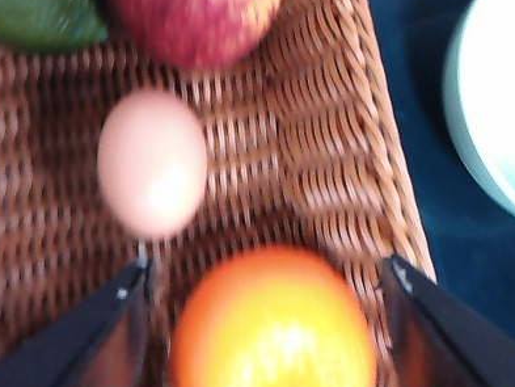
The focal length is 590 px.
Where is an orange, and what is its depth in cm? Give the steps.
Position in the image: (273, 361)
Edge pixels: (172, 346), (372, 346)
Apparent span = 372 - 172 = 200 px
Actual span ≈ 7.4 cm
Distance from the camera = focal length · actual span / apparent span = 590 · 7.4 / 200 = 21.8 cm
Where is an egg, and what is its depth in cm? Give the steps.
Position in the image: (153, 151)
Edge pixels: (152, 89), (152, 239)
Apparent span = 239 - 89 = 150 px
Actual span ≈ 6.0 cm
Distance from the camera = focal length · actual span / apparent span = 590 · 6.0 / 150 = 23.6 cm
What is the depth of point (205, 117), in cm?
27.7
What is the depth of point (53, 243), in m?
0.257
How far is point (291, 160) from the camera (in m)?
0.277
